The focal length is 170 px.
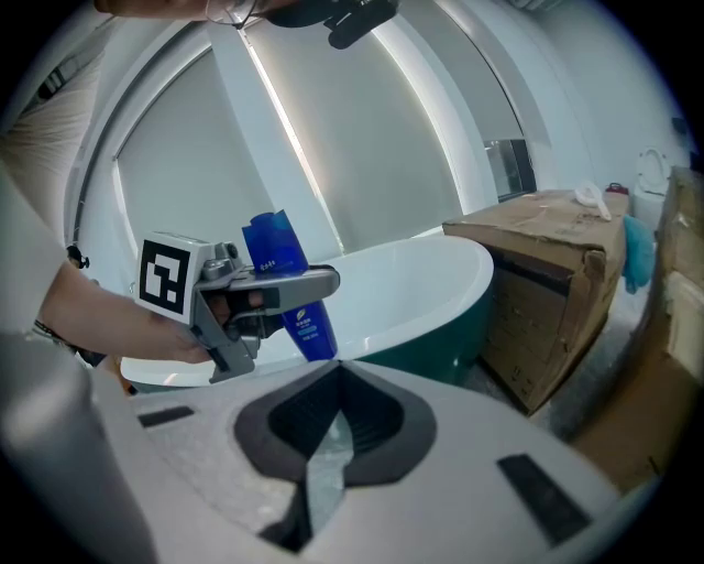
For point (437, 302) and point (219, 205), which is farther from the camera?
point (219, 205)

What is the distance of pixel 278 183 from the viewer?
0.669 m

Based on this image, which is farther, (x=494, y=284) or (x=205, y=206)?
(x=205, y=206)

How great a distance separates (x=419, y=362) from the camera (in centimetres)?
20.9

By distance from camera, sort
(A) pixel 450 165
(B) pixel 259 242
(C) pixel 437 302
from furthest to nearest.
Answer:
1. (A) pixel 450 165
2. (C) pixel 437 302
3. (B) pixel 259 242

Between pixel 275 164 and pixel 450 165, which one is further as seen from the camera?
pixel 450 165

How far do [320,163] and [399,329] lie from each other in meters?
0.909

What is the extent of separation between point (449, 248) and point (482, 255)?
6.22 inches

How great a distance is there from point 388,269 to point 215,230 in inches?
41.33

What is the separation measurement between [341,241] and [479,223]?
2.252 feet

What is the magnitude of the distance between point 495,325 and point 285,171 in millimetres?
969

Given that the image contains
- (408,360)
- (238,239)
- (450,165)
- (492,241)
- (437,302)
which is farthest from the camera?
(238,239)

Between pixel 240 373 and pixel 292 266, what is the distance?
132mm

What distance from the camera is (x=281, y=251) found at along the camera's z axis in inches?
5.94

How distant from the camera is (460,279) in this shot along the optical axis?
389 mm

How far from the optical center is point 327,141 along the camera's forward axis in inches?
28.37

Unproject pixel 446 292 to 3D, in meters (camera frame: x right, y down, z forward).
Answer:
(0.297, 0.034, 0.458)

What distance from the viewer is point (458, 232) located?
16.97 inches

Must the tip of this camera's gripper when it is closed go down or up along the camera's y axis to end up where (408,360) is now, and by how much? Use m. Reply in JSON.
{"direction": "down", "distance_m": 0.053}

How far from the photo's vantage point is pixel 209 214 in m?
0.816

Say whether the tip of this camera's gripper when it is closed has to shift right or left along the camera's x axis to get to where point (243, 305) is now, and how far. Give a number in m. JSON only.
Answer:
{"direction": "left", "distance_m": 0.083}

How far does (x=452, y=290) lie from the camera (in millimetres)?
428

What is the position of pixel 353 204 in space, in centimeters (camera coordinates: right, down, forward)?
(3.3, -41.5, 84.9)

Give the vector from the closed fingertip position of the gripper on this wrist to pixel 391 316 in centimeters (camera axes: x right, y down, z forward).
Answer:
(17.8, 8.6, 52.7)

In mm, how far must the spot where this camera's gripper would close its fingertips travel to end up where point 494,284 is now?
436

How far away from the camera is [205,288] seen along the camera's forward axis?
0.115 meters

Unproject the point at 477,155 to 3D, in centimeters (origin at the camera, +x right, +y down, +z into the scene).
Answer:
(62.0, -59.6, 55.5)
